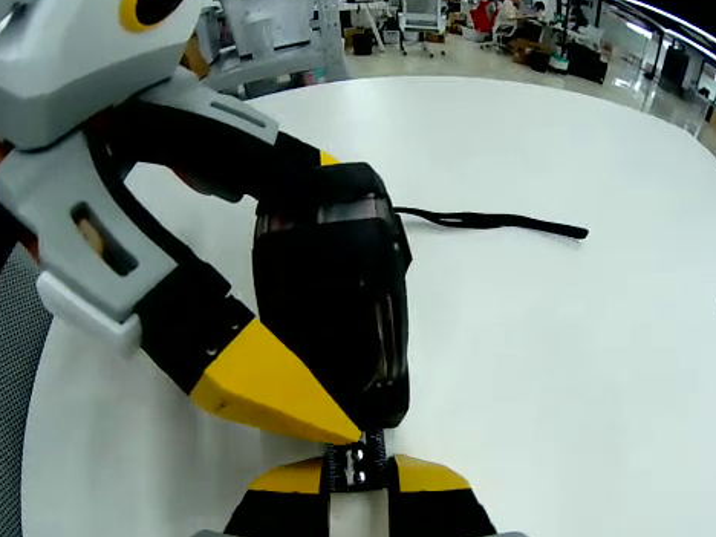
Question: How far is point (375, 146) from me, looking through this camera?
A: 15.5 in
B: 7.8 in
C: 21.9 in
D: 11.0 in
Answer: D

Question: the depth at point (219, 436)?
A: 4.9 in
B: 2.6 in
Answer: A

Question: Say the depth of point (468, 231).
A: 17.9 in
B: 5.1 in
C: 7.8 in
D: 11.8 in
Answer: C

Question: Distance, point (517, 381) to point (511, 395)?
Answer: 0.3 in

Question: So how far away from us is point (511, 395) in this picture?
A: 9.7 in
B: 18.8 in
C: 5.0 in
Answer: C

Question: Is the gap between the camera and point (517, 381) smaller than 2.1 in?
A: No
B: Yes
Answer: A

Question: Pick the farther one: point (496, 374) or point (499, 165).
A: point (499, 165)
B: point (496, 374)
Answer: A

